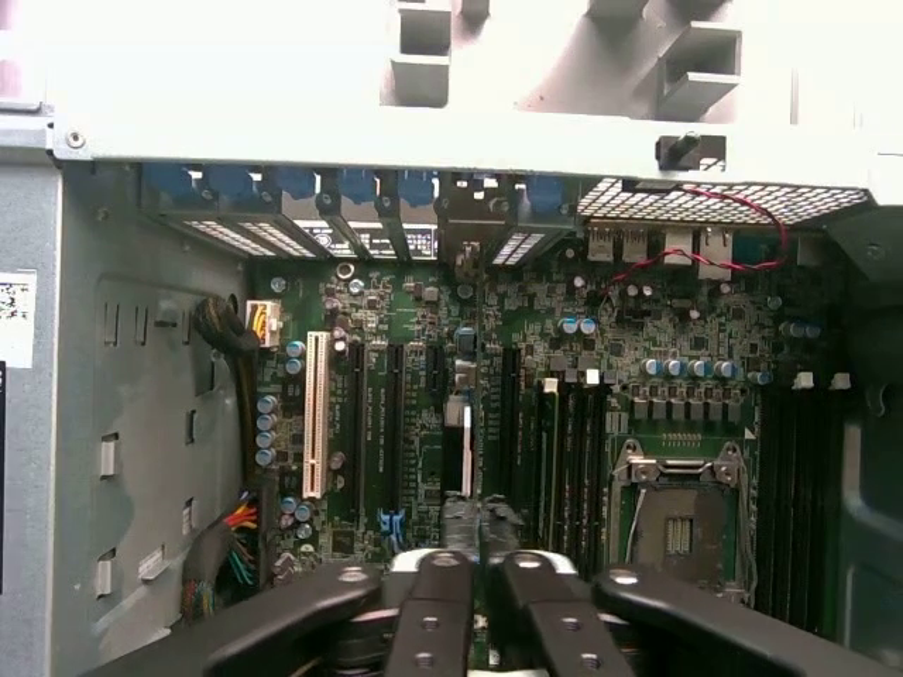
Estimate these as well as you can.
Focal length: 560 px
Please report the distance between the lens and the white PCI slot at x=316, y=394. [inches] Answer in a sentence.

Relative to the camera, the white PCI slot at x=316, y=394 sits at a depth of 11.3 inches.

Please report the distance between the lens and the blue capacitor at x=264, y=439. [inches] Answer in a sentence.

From the viewpoint of this photo, the blue capacitor at x=264, y=439 is 11.4 inches away.

